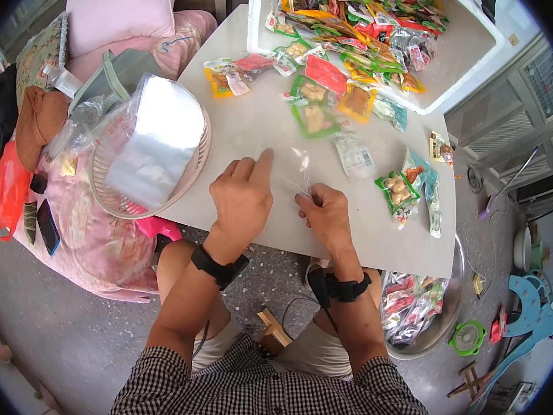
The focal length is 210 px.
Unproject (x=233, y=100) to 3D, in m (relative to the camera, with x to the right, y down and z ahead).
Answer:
(-0.089, -0.226, 0.400)

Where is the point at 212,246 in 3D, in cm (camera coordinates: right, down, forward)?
(-8.5, 5.2, 27.0)

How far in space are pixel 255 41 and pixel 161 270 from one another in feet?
1.706

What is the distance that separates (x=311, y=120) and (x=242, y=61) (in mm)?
218

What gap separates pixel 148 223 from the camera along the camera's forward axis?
33.0 cm

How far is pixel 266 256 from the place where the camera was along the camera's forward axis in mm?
803

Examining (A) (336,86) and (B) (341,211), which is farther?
(A) (336,86)

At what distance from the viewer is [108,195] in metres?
0.373

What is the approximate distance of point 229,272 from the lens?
0.286 meters

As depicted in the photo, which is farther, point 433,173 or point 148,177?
point 433,173

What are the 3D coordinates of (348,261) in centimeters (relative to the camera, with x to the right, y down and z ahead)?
(10.7, 7.9, 29.3)

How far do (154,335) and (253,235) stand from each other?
0.216 metres

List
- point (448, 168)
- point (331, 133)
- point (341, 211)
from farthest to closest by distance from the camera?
point (448, 168) > point (331, 133) > point (341, 211)

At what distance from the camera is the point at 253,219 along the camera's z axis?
0.823ft

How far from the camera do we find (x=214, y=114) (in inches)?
15.43

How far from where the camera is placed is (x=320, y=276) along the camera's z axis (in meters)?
0.333

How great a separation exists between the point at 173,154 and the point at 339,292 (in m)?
0.375

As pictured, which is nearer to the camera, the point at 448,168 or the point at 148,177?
the point at 148,177

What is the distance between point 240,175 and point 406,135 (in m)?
0.451

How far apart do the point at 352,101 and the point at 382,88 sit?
0.374ft

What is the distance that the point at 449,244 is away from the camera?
411 millimetres

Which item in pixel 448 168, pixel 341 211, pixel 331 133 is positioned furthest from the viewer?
pixel 448 168

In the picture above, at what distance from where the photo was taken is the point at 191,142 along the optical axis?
353 mm
